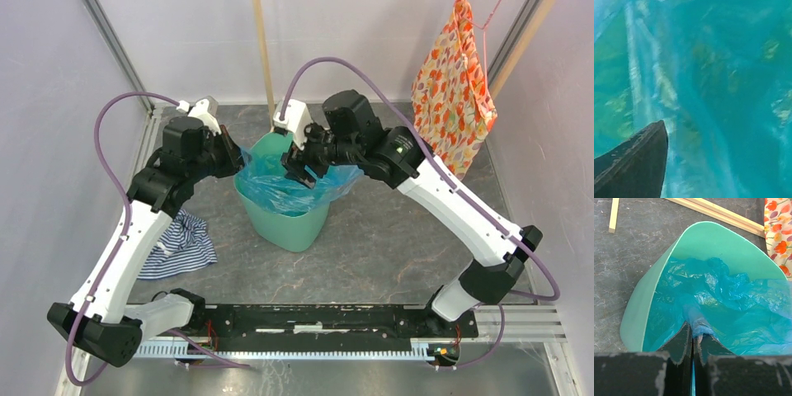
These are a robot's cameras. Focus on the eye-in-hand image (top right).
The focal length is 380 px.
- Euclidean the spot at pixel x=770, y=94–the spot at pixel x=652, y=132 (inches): 7.1
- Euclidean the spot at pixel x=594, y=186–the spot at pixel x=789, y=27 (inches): 9.6
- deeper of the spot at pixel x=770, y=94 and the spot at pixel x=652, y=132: spot at pixel x=770, y=94
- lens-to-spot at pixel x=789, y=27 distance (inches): 11.7
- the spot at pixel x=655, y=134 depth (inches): 5.2
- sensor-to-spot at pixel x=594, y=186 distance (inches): 3.5
